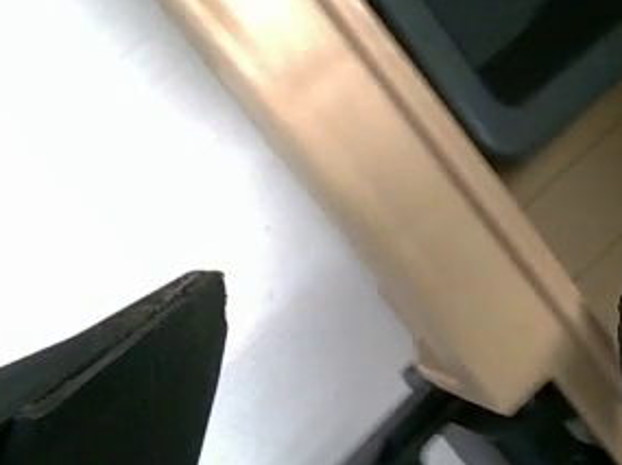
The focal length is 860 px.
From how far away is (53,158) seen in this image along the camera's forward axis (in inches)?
12.10

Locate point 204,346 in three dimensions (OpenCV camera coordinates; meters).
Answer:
(-0.017, 0.018, 0.144)

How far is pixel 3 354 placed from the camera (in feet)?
0.988

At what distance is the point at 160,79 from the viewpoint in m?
0.315

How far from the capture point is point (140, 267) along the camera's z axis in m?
0.311

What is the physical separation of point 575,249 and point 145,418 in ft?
0.806

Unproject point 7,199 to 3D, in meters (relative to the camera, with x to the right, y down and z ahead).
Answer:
(-0.099, -0.011, 0.304)

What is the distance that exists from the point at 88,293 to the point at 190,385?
0.179 metres

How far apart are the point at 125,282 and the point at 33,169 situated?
0.049 meters

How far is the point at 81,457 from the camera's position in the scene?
10.0cm

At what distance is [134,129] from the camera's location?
1.024 ft

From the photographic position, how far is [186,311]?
0.443ft

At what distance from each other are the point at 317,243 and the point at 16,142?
0.108m

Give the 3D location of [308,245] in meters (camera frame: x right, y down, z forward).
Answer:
(0.000, 0.005, 0.321)

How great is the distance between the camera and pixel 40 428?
9.1 cm

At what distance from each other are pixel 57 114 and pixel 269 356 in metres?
0.111

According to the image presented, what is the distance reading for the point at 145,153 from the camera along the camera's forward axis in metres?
0.313

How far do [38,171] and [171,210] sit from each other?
1.78 inches
